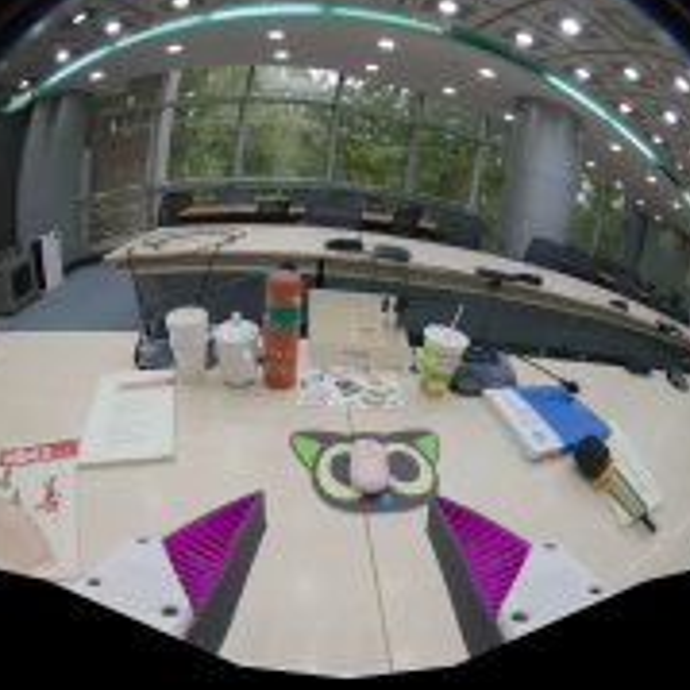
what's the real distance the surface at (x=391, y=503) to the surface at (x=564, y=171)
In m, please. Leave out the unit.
4.53
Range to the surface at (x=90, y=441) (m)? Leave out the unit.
0.42
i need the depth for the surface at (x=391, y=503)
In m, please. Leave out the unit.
0.44
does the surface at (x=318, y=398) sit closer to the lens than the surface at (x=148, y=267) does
yes
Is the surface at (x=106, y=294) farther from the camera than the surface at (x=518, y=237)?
no
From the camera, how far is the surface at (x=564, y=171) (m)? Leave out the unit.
3.12
